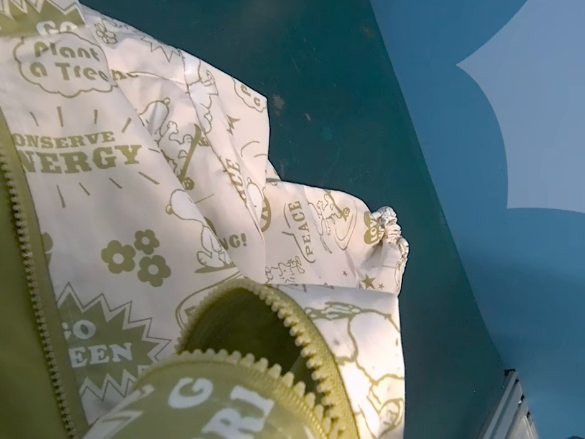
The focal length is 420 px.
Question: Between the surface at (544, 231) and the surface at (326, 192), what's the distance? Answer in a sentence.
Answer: My estimate is 0.344 metres.

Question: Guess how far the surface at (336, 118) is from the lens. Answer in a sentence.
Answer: The depth is 0.462 metres.

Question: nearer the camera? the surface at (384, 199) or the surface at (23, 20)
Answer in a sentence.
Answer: It looks like the surface at (23, 20) is nearer.

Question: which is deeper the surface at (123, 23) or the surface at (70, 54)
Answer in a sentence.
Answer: The surface at (123, 23) is farther.

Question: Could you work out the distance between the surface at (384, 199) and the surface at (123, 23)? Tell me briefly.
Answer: Around 0.299 metres, point to point.

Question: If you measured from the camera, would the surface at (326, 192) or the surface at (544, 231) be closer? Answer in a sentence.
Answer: It's the surface at (326, 192).

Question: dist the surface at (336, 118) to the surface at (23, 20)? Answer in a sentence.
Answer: It comes to 0.292 metres.

